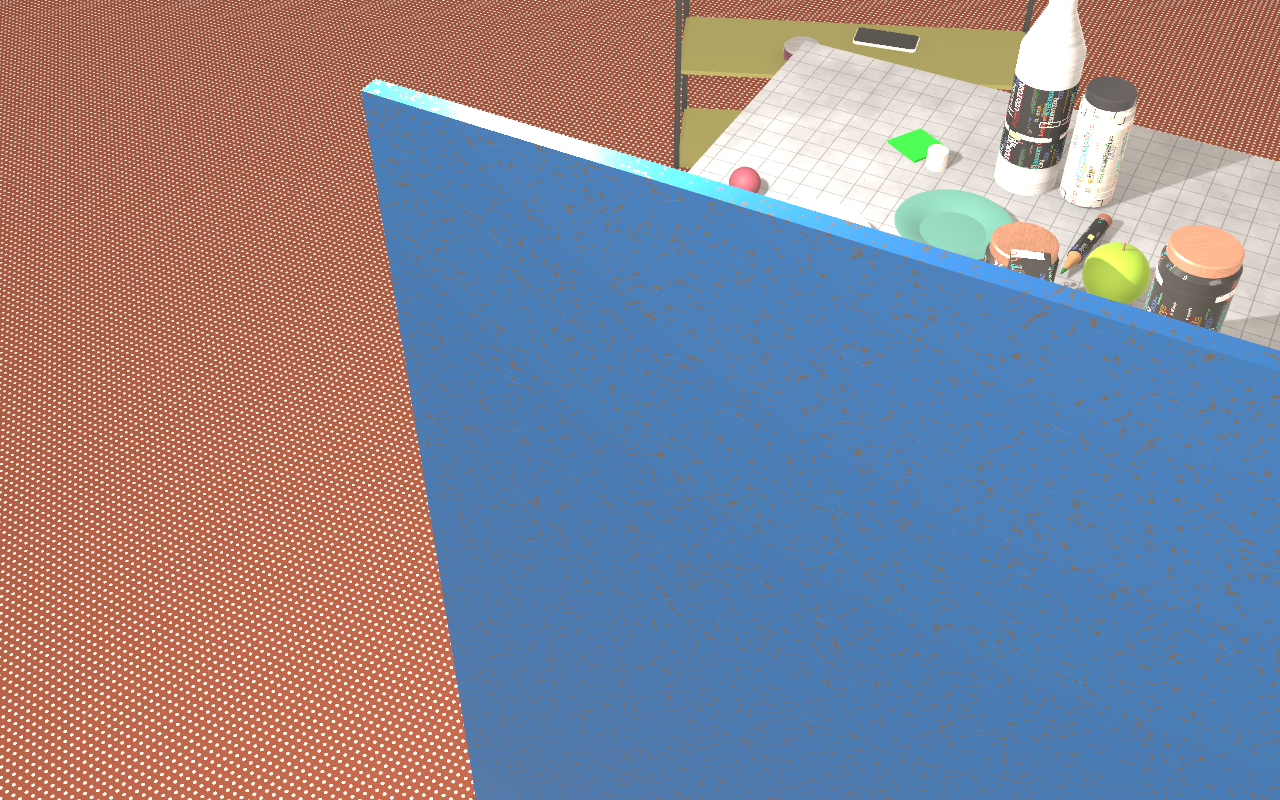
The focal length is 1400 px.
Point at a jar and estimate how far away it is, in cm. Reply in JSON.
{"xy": [1197, 276], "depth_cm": 142.3}
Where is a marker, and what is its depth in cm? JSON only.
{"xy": [1087, 241], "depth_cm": 165.5}
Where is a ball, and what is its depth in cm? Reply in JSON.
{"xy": [745, 179], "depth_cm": 172.3}
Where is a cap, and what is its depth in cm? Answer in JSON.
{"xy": [937, 158], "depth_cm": 177.8}
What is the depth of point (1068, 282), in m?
1.620
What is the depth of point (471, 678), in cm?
167.7
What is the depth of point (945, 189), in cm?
173.8
